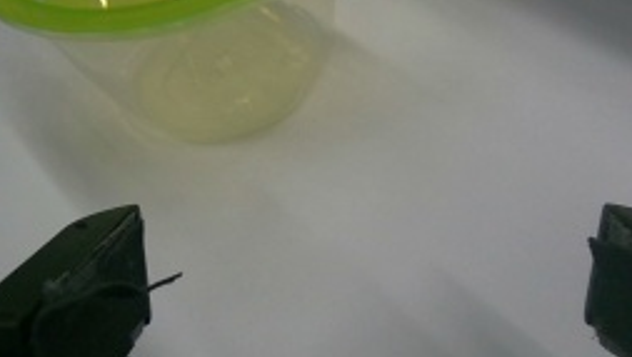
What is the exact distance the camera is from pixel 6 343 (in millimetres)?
60

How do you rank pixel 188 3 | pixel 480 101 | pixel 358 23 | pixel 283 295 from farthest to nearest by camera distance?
pixel 358 23 > pixel 480 101 > pixel 283 295 > pixel 188 3

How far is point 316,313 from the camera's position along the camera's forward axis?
142mm

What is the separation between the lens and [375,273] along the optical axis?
145mm

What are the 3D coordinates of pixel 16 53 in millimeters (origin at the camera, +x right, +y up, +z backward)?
(-122, 51, -224)

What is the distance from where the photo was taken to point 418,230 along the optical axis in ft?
0.492

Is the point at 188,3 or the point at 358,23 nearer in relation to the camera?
the point at 188,3

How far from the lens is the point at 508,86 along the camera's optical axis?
0.567 ft

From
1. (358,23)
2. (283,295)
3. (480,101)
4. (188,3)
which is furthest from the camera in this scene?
(358,23)

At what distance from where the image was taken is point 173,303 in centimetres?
15.0

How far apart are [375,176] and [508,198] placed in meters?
0.038

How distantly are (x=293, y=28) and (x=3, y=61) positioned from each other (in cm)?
12.0

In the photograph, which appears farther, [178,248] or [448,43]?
[448,43]

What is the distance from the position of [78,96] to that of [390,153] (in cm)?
11.9

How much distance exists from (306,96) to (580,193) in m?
0.090

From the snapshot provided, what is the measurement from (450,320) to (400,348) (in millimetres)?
14

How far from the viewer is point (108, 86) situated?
20.4cm

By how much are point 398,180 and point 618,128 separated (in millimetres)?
66

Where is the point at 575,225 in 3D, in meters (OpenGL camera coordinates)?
(0.069, -0.013, -0.143)

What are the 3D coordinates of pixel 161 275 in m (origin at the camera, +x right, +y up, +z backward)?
(-0.044, -0.028, -0.155)

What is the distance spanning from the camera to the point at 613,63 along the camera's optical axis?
0.171 metres

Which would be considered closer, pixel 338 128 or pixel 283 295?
pixel 283 295

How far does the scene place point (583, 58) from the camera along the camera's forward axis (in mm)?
174
